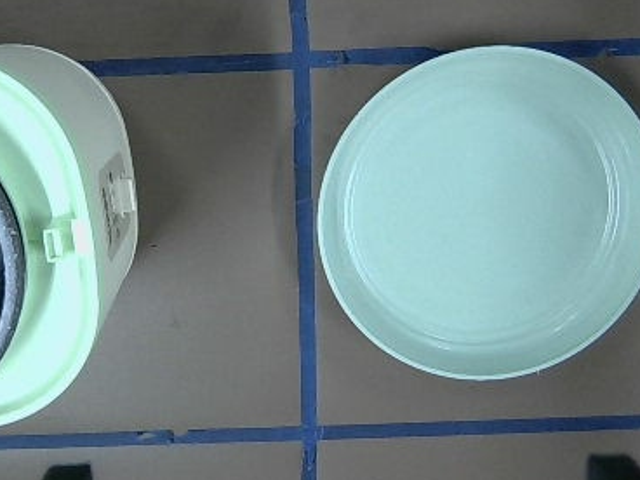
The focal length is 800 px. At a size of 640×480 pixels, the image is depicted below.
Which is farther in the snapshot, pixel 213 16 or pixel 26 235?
pixel 213 16

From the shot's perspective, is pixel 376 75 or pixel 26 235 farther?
pixel 376 75

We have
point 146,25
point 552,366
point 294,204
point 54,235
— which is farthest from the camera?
point 552,366

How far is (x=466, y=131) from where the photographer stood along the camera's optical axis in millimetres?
477

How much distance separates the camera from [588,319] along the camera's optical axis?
0.508 m

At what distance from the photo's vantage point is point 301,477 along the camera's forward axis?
21.54 inches

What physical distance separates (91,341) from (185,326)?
0.177m

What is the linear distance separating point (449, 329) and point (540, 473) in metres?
0.127

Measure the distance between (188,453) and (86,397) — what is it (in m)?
0.077

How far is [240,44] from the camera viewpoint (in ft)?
1.524

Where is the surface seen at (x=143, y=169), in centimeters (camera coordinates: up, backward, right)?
(4.3, -48.3, -10.7)

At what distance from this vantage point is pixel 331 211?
47.5 centimetres

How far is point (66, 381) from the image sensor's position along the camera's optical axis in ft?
1.105

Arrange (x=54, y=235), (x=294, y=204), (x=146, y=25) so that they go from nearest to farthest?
1. (x=54, y=235)
2. (x=146, y=25)
3. (x=294, y=204)

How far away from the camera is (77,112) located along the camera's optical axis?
1.188 ft

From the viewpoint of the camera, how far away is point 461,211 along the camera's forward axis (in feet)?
1.612

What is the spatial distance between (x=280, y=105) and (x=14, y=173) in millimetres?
208

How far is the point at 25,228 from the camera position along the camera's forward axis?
0.307 m

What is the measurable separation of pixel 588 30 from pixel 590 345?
199 millimetres

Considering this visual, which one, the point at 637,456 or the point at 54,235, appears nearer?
the point at 54,235

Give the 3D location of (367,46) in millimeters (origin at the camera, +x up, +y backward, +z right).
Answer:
(114, -469, 28)

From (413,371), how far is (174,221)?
181 millimetres

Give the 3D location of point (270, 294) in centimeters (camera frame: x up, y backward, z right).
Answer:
(-3.4, -51.0, -3.1)
